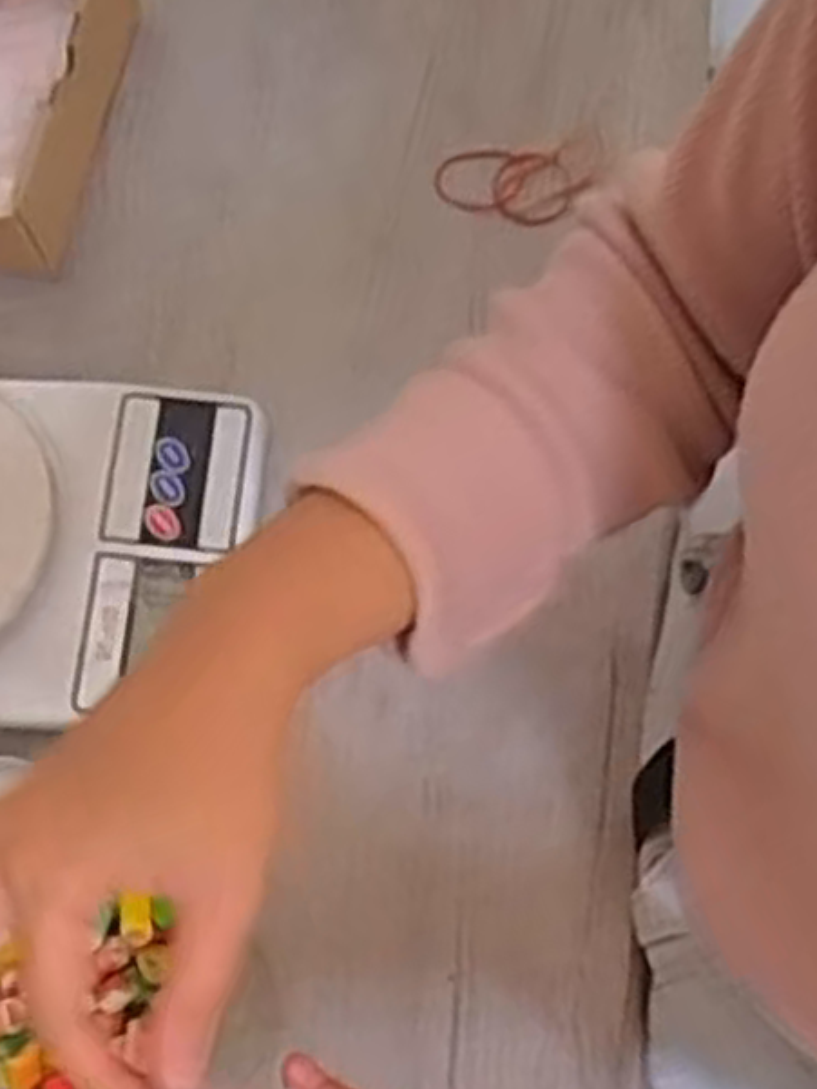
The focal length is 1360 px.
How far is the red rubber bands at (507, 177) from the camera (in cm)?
60.8
